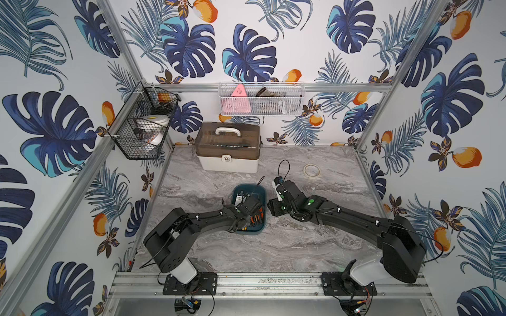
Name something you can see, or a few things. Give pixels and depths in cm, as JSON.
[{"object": "masking tape roll", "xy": [316, 175], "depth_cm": 108.9}, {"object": "white bowl in basket", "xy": [153, 127], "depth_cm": 81.9}, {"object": "white brown toolbox", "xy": [233, 146], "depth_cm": 93.9}, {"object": "black wire basket", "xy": [139, 129], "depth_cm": 82.0}, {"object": "pink triangle card", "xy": [238, 102], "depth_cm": 88.5}]
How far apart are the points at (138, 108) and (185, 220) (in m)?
0.724
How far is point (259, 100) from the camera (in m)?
0.958
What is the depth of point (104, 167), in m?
0.726
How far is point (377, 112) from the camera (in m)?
1.047
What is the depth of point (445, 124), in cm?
69.6
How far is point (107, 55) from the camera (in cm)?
74.2
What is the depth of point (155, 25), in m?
0.764
